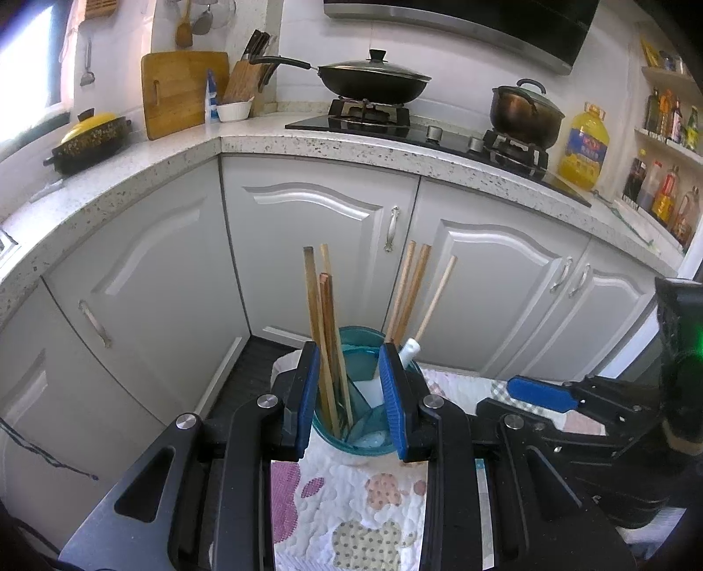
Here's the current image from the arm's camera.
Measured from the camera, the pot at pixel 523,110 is 47 cm away.
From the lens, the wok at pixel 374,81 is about 53 cm away.
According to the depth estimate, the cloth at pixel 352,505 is 24 cm from the camera.
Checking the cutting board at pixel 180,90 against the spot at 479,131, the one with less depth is the cutting board at pixel 180,90.
